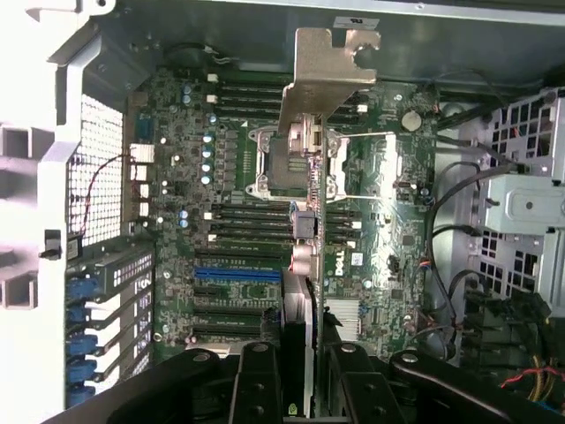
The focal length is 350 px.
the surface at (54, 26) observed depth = 0.20 m
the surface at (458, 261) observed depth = 0.38 m
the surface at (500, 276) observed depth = 0.34 m
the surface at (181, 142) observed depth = 0.35 m
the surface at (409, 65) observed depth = 0.31 m
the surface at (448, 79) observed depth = 0.34 m
